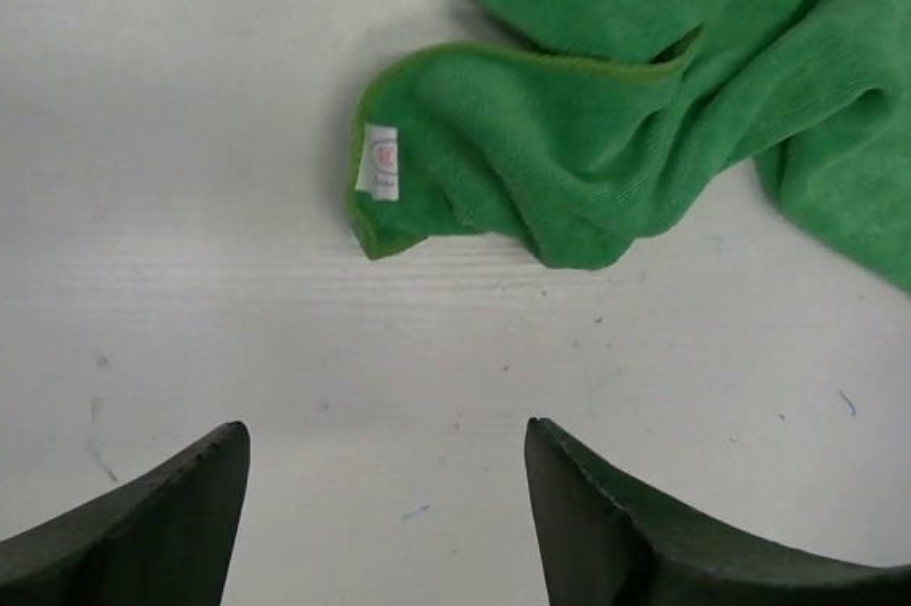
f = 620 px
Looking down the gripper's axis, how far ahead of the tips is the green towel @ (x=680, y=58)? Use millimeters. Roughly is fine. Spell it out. one hundred thirty millimetres
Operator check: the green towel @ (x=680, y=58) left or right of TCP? right
